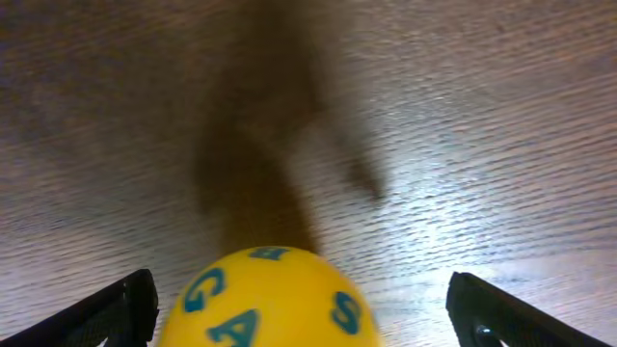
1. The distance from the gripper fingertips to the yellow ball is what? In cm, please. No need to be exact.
Looks like 2 cm.
